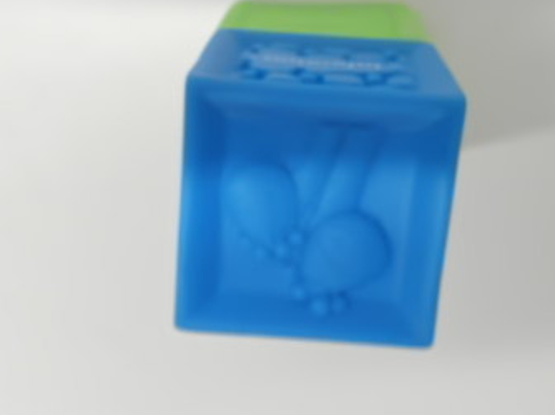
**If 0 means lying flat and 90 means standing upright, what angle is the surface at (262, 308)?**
Roughly 25°

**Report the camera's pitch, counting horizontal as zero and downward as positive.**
Roughly 68°

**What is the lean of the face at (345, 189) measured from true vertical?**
Roughly 87°

